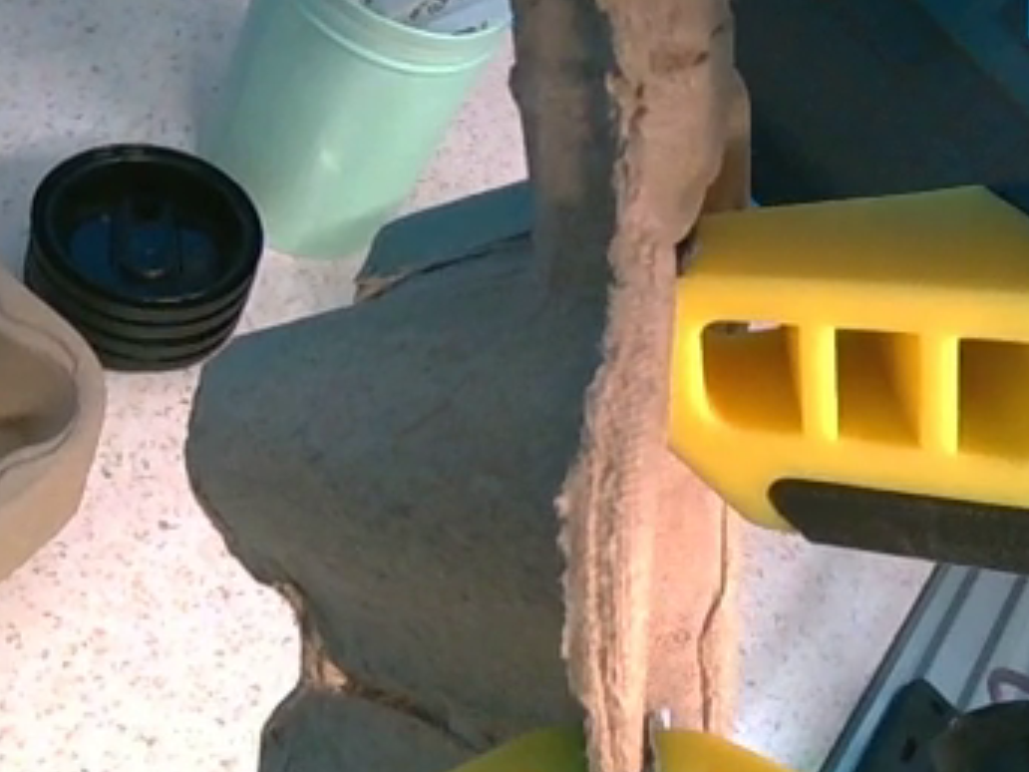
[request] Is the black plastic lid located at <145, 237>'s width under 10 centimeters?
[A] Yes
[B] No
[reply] A
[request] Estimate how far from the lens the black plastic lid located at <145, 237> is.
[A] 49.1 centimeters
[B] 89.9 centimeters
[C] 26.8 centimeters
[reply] A
